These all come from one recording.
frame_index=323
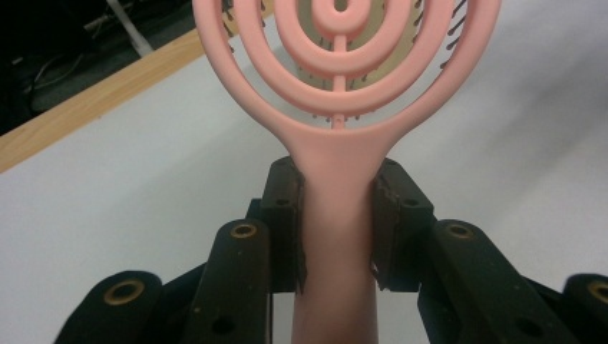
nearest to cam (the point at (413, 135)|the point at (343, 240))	the point at (343, 240)
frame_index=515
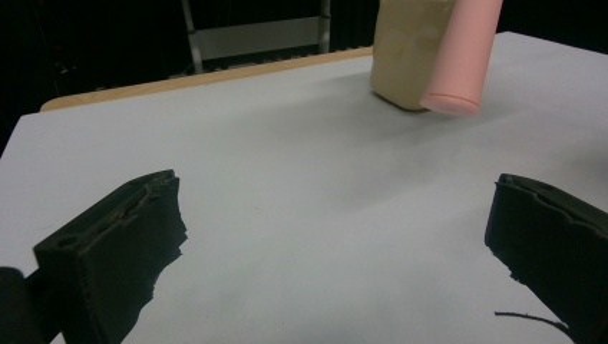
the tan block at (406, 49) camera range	30.7cm
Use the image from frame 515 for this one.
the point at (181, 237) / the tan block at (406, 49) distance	29.5cm
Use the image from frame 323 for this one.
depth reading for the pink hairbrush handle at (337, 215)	8.3cm
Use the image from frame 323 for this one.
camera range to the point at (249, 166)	25.2cm
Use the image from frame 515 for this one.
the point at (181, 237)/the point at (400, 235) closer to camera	the point at (181, 237)
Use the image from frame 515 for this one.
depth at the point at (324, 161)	26.9cm
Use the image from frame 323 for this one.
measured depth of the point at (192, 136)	28.1cm
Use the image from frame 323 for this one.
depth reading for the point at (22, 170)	29.4cm
